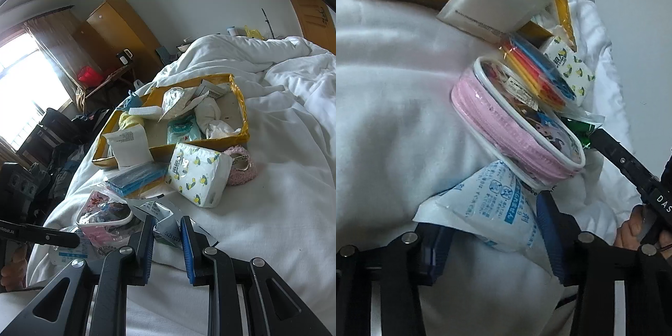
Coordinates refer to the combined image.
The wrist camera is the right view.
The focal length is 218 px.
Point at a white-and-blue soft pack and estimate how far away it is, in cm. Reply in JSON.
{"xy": [496, 212], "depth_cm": 10.1}
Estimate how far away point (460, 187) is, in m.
0.104
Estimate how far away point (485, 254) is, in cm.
10.6
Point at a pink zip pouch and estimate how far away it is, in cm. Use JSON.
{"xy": [516, 127], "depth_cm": 11.7}
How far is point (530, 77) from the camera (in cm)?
16.1
